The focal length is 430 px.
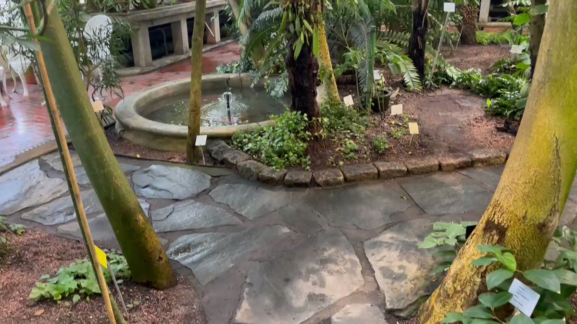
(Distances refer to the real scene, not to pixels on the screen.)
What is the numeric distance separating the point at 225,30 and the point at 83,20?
678 cm

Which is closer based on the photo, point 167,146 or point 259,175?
point 259,175

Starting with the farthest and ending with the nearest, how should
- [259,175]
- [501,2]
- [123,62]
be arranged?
[501,2]
[123,62]
[259,175]

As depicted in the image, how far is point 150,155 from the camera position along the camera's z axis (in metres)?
4.21

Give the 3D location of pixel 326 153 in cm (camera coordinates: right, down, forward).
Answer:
(33, -7, 375)

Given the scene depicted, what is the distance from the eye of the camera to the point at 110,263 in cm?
244

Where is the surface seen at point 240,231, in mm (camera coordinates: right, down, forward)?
(-325, 466, 2914)

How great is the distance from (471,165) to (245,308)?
2.42 metres

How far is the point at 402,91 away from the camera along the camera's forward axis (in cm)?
554

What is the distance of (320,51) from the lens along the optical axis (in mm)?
4266

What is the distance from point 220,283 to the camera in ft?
7.91

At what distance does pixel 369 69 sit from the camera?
4355 mm

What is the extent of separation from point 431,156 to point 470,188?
501 millimetres

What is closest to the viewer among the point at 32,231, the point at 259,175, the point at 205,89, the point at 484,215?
the point at 484,215

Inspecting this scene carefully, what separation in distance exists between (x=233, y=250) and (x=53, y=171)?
215 cm

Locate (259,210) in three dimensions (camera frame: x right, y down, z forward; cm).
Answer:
(-21, 35, 314)

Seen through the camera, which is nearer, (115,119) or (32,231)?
(32,231)

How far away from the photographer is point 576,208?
9.86 ft

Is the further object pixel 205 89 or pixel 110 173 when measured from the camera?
pixel 205 89

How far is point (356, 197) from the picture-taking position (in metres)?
3.26

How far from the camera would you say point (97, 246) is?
9.02 ft

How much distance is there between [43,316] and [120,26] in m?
3.71

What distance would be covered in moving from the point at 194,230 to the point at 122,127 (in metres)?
2.15
